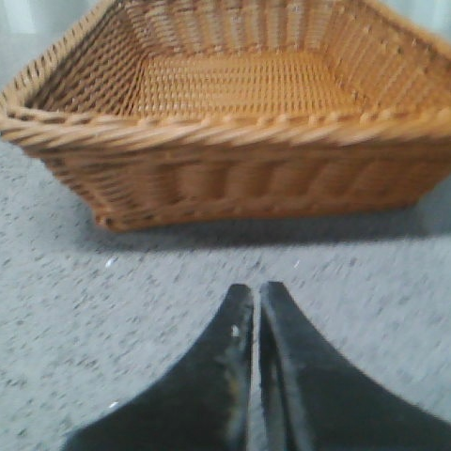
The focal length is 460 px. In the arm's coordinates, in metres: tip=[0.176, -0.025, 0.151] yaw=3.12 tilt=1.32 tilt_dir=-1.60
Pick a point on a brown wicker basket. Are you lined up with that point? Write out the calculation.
Brown wicker basket: at (264, 168)
Spot straight below the gripper: (243, 443)
Offset right in the picture ≈ 0.005 m
Offset up in the picture ≈ 0.099 m
Picture right, in the arm's axes = (cos(yaw), sin(yaw)) = (cos(3.12), sin(3.12)) = (-1.000, 0.022)
Picture up, in the arm's axes = (-sin(yaw), cos(yaw)) = (-0.022, -1.000)
Move = offset right · picture right + offset up · picture up = 0.005 · (-1.000, 0.022) + 0.099 · (-0.022, -1.000) = (-0.007, -0.099) m
New position = tip + move = (0.176, -0.025) + (-0.007, -0.099) = (0.169, -0.124) m
Distance to move = √((-0.007)² + (-0.099)²) = 0.099 m
Lined up (within 0.02 m)? 0.099 ≥ 0.02, so no
